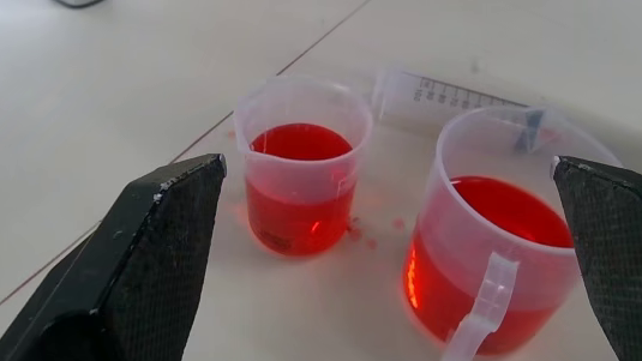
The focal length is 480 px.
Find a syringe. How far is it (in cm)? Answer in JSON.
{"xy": [462, 98], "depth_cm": 36.5}
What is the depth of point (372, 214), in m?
0.320
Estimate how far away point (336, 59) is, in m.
0.448
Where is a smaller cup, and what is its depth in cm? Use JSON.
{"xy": [305, 164], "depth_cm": 23.6}
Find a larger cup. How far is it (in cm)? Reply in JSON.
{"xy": [507, 244], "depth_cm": 18.9}
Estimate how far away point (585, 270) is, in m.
0.089
